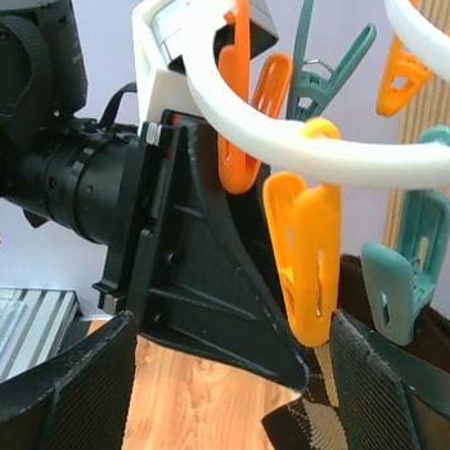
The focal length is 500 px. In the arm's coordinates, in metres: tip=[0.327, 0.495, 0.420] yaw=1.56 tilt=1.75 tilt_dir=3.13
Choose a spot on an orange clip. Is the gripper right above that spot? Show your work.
Orange clip: pixel (300, 257)
Spot straight below the gripper: below the image
Error right in the image ≈ 0.021 m
Error up in the image ≈ 0.017 m
Image right, in the arm's axes = (cos(yaw), sin(yaw)) = (cos(1.56), sin(1.56)) = (0.011, 1.000)
Image up, in the arm's axes = (-sin(yaw), cos(yaw)) = (-1.000, 0.011)
Move = error right · image right + error up · image up = 0.021 · (0.011, 1.000) + 0.017 · (-1.000, 0.011) = (-0.017, 0.021) m
New position = tip + move = (0.327, 0.495) + (-0.017, 0.021) = (0.310, 0.516) m
Distance to move = √((-0.017)² + 0.021²) = 0.027 m
Lined up (within 0.02 m)? 0.027 ≥ 0.02, so no
